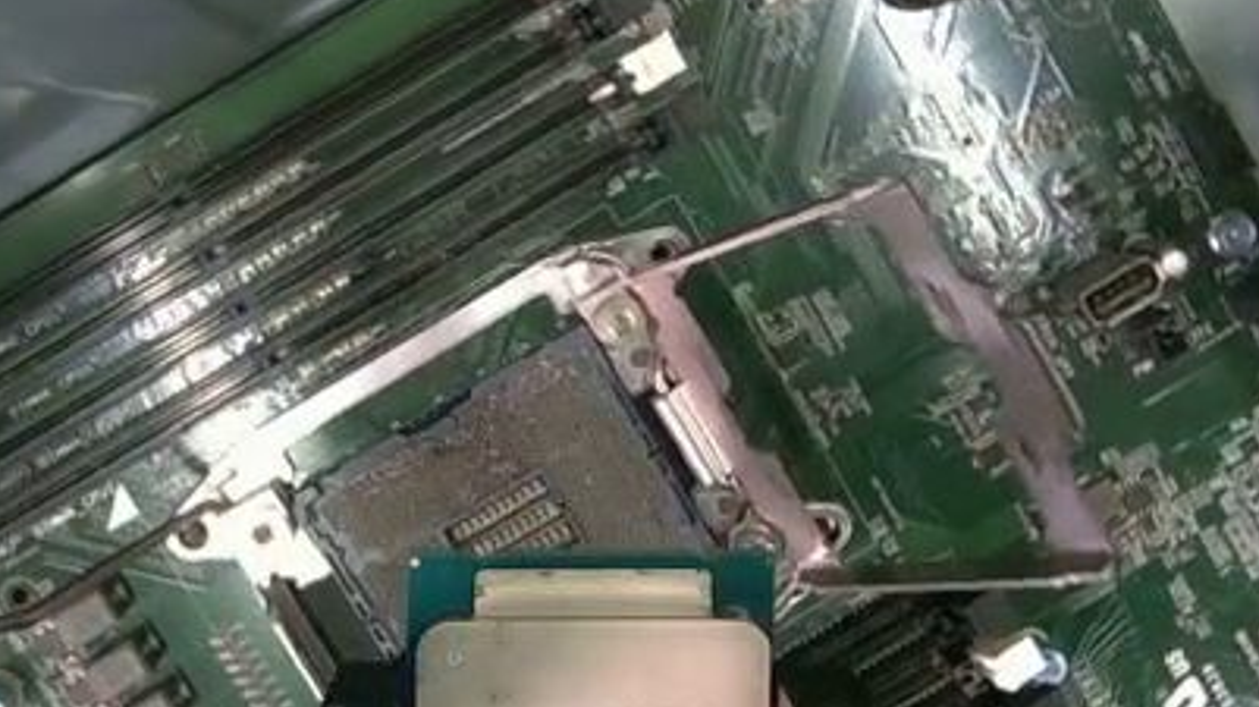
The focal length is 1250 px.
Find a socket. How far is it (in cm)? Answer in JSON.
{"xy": [507, 482], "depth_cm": 21.5}
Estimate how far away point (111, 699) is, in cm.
21.7
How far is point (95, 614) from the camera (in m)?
0.211
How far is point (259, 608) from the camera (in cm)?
21.8
